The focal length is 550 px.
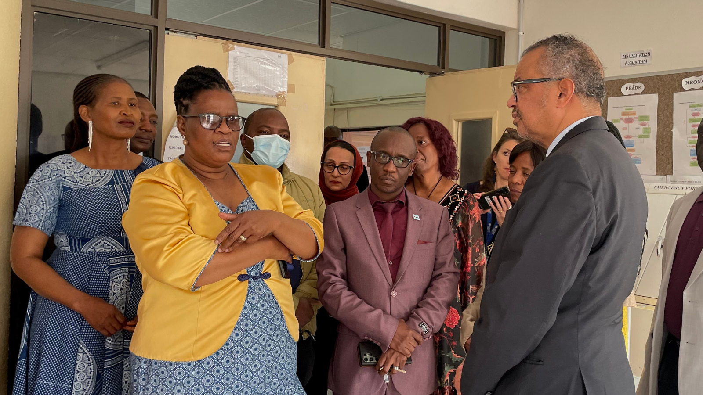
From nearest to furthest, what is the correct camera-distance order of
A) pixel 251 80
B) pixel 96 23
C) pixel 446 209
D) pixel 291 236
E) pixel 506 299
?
pixel 506 299 → pixel 291 236 → pixel 446 209 → pixel 96 23 → pixel 251 80

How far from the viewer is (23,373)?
2.11 m

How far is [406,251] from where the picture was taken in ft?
7.48

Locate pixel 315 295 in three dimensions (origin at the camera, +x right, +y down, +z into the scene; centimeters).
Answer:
(-17, 46, 259)

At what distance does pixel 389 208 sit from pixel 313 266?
542 mm

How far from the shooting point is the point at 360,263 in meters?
2.26

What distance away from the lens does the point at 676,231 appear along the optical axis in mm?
2117

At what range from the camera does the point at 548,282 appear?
1.32m

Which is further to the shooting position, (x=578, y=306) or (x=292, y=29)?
(x=292, y=29)

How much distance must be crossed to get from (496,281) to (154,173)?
3.27ft

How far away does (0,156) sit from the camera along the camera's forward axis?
8.40ft

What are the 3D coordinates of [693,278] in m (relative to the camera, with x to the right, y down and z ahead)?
(1.18, 0.28, 1.89)

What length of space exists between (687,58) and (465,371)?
353cm

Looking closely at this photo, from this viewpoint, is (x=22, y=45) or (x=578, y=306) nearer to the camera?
(x=578, y=306)

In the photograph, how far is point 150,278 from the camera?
1.57 m

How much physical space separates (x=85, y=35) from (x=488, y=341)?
285 cm

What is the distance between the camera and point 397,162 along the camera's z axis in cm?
243

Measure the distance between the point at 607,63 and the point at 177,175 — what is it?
3.87 m

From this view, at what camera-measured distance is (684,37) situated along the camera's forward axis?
3932 millimetres

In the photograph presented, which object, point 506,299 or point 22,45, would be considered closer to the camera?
point 506,299

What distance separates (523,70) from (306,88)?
2575 millimetres

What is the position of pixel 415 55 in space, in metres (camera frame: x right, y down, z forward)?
(0.56, -1.23, 4.74)

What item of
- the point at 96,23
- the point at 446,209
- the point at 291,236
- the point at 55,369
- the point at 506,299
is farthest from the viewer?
the point at 96,23
